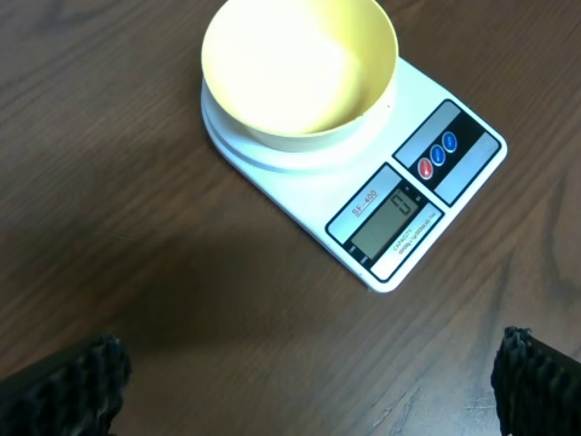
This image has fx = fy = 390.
the bowl @ 299,67 separation from fingertips:
23.3 centimetres
